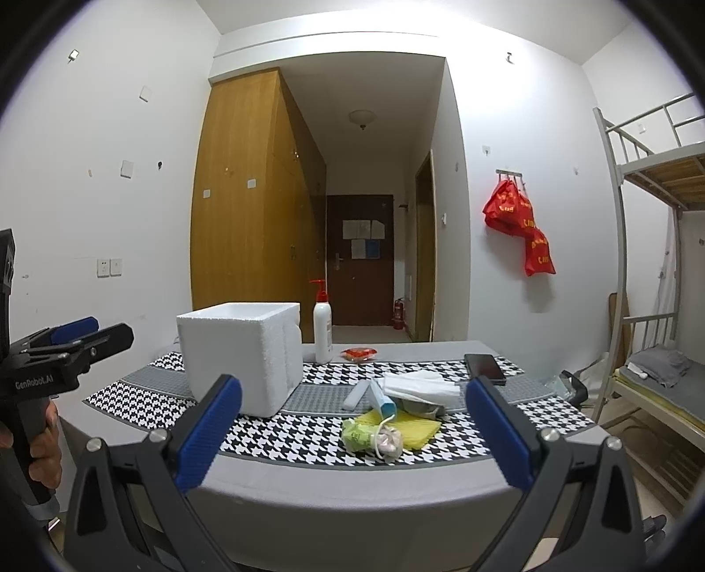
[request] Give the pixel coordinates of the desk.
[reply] (335, 489)
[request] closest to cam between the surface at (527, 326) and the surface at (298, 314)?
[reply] surface at (298, 314)
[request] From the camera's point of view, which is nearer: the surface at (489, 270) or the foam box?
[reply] foam box
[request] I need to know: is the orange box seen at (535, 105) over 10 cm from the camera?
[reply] no orange box in this image
